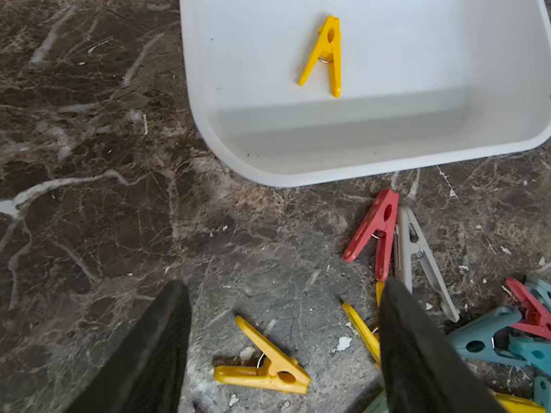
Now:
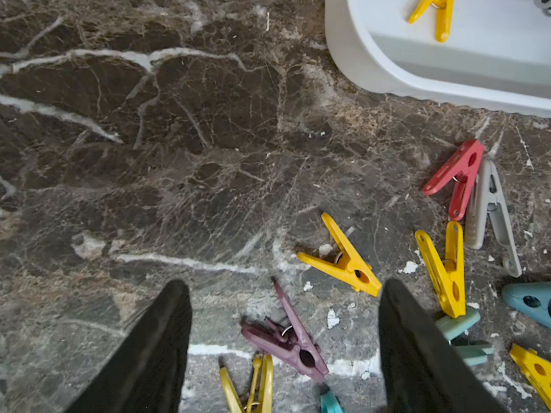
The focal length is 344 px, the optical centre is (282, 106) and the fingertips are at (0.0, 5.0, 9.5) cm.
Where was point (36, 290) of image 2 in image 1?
out of view
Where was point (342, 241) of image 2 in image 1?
[260, 343]
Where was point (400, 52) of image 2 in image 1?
[294, 120]
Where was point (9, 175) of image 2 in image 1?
out of view
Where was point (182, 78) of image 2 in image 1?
[55, 214]
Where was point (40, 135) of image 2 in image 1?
out of view
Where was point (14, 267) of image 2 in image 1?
out of view
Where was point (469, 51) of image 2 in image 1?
[369, 96]
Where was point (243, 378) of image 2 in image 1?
out of view
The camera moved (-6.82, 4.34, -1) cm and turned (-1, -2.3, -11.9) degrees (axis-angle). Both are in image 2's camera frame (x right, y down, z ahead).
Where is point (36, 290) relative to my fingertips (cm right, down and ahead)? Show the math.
Match in image 1: out of view, so can't triangulate
Depth ≈ 17.9 cm
Right of the camera ≈ -12.8 cm
Down from the camera ≈ 9.0 cm
From the fingertips = (right, down, depth) − fingertips = (-12.8, 9.0, 17.9) − (0.0, 5.0, 9.5) = (-12.8, 4.0, 8.4) cm
Between the fingers? no
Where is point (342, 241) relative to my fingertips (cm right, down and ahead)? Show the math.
Match in image 1: (260, 343)
Lens distortion: small
With the camera's turn undone = (260, 343) rotated by (1, 2.3, 11.9) degrees = (227, 325)
Parallax in x = 227 − 342 = -115 px
Pixels from centre = 227 − 282 = -55 px
Depth = (focal length × move right − pixels from centre × move ahead) ÷ parallax = (344 × (-6.82) − (-55) × (-1)) ÷ (-115) = (-2346.08 − 55) ÷ (-115) = -2401.08 ÷ (-115) = 20.9 cm
Right of the camera ≈ 3.6 cm
Down from the camera ≈ 7.7 cm
From the fingertips = (right, down, depth) − fingertips = (3.6, 7.7, 20.9) − (0.0, 5.0, 9.5) = (3.6, 2.7, 11.4) cm
Between the fingers? no
